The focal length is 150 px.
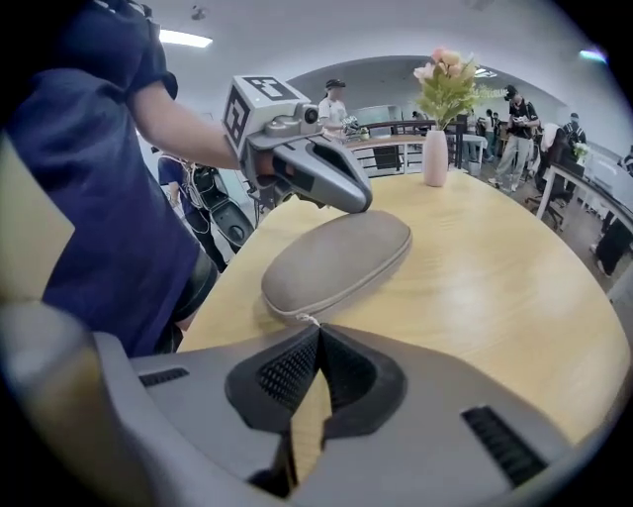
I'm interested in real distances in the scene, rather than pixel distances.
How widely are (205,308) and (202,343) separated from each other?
58 mm

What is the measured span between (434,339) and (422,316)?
0.023 metres

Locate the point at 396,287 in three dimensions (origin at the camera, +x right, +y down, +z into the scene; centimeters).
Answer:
(7.8, 3.6, 14.2)

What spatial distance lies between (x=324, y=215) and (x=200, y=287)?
294mm

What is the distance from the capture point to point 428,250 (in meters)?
0.165

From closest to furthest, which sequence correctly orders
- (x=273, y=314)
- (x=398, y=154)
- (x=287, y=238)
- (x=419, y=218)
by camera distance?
(x=273, y=314) < (x=419, y=218) < (x=287, y=238) < (x=398, y=154)

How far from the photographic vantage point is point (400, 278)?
14.8cm

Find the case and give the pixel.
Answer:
[336, 260]

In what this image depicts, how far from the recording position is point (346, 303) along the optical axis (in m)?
0.145

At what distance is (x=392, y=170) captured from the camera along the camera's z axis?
2.670 metres

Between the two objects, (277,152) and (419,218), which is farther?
(419,218)

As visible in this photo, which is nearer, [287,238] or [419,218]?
[419,218]

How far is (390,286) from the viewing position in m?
0.145

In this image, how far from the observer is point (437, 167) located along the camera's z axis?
26.4 centimetres

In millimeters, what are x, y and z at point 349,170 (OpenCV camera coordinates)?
(31, -85, 143)

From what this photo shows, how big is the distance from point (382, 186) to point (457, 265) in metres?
0.292

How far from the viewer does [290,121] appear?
12.7cm

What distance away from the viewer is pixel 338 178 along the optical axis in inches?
5.12
